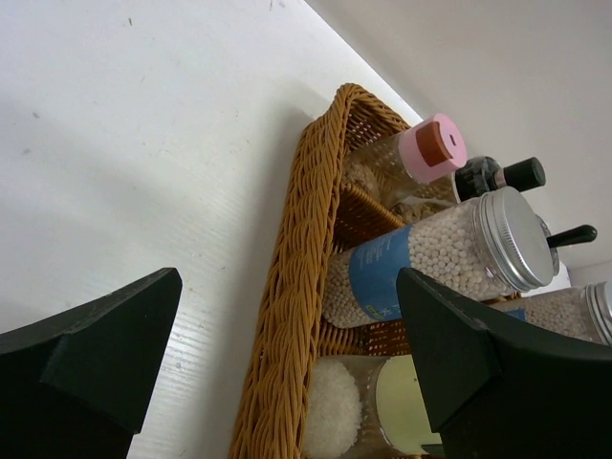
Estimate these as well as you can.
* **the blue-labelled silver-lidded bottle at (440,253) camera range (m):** 0.210
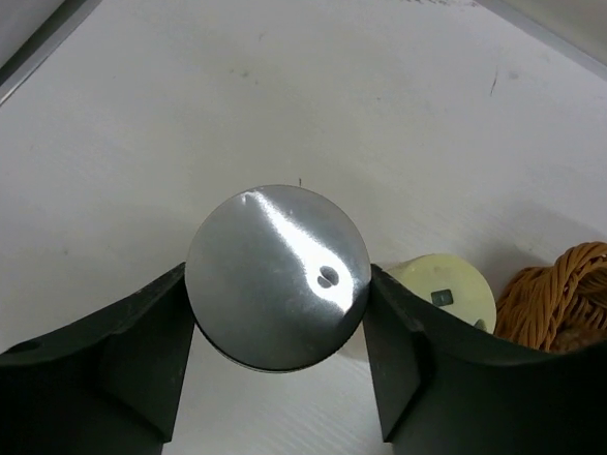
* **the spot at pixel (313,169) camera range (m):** 0.291
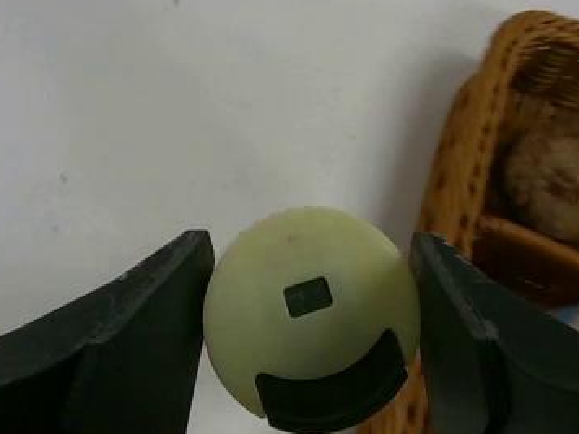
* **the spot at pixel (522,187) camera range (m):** 0.326
